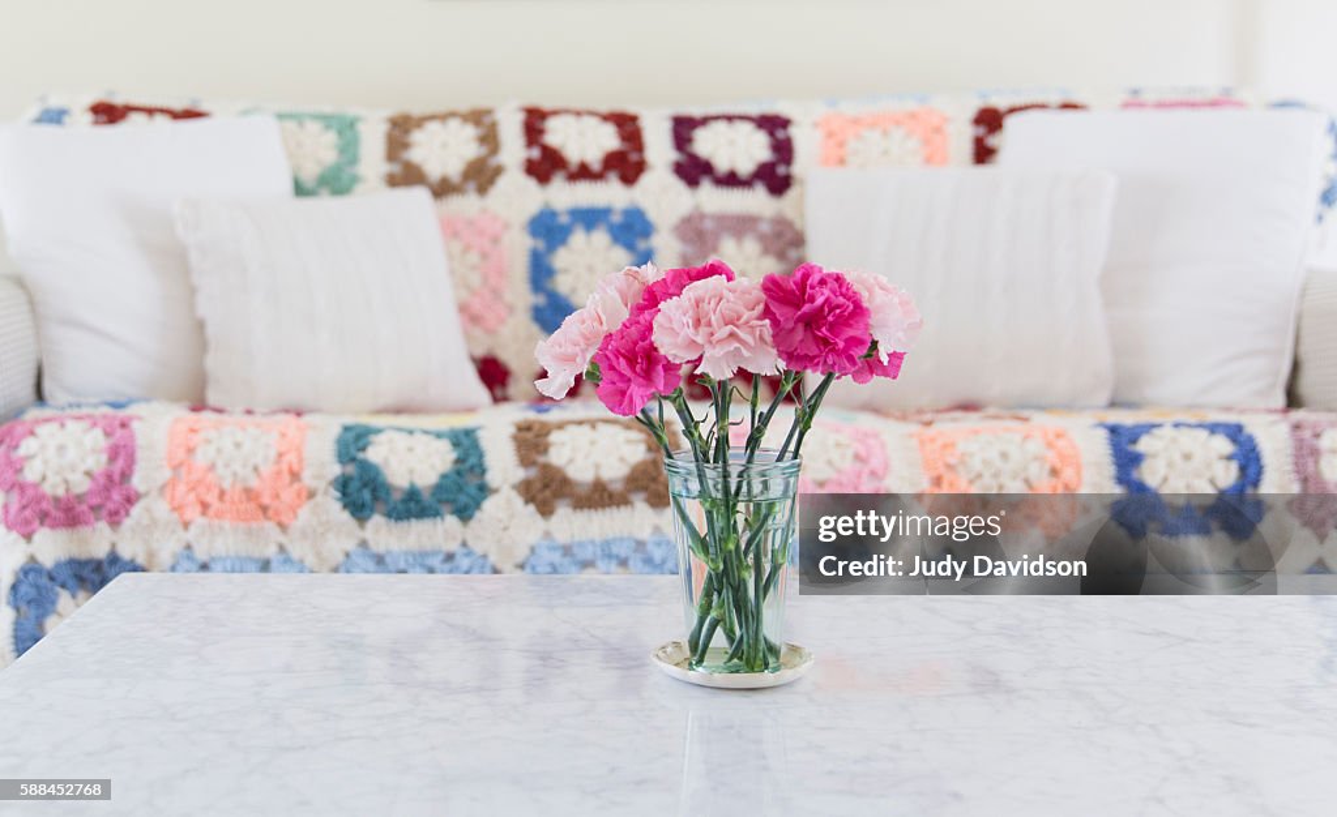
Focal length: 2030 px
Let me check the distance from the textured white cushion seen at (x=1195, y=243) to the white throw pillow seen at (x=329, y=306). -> About 111 cm, straight-line.
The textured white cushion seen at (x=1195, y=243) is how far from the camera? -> About 263 cm.
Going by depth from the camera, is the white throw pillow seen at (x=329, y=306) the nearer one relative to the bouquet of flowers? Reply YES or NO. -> NO.
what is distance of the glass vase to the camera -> It's about 152 cm away.
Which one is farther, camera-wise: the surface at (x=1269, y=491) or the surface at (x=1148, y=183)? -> I think the surface at (x=1148, y=183).
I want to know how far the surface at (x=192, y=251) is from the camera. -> 251 cm.
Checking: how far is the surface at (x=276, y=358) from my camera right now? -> About 247 cm.
